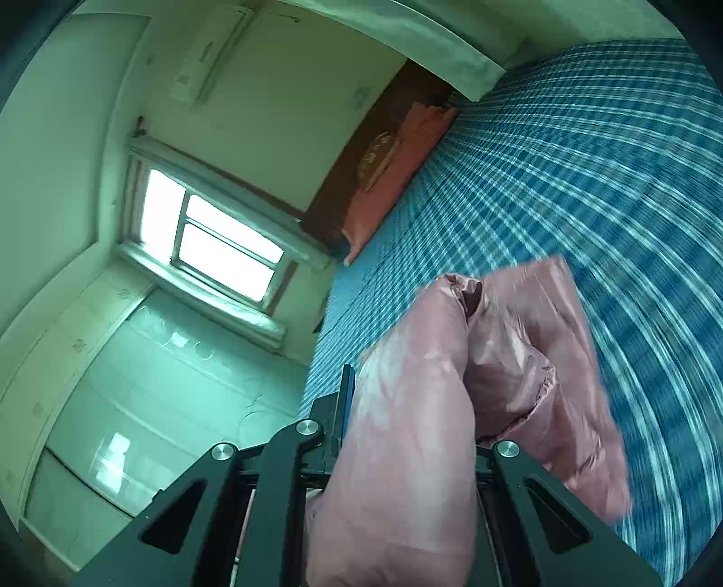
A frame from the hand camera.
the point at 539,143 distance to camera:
0.36 meters
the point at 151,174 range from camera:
1.75 meters
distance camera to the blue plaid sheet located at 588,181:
0.24 meters
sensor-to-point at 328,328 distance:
1.16 meters
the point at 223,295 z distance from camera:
2.37 meters
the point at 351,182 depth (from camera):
1.66 meters
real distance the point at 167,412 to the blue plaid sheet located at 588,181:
2.54 meters
